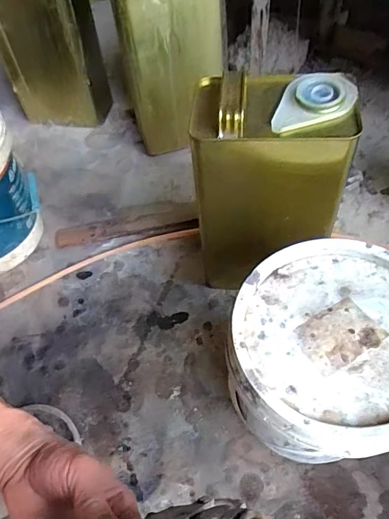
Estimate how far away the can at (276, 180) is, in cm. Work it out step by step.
Edge pixels: (233, 72), (233, 290)
Real size ≈ 27.7 cm
Apparent size = 290 − 72 = 218 px
Focal length ≈ 410 px
Distance = focal length × real size / apparent size = 410 × 27.7 / 218 = 52.1 cm
